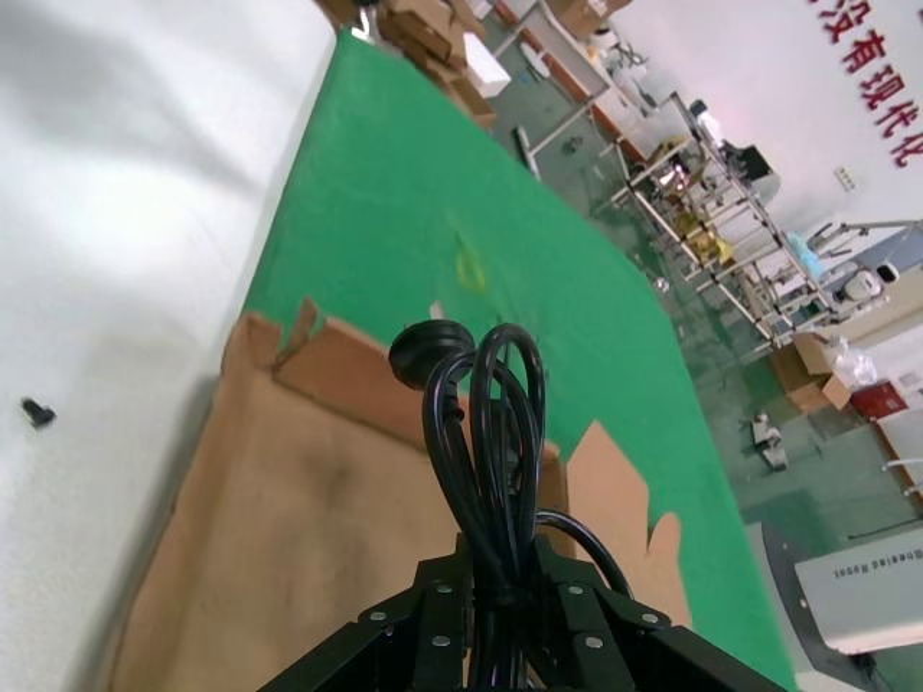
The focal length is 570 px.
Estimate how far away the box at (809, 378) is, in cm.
483.7
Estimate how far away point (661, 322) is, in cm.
81.0
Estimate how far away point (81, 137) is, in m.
0.298
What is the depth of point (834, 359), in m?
4.784
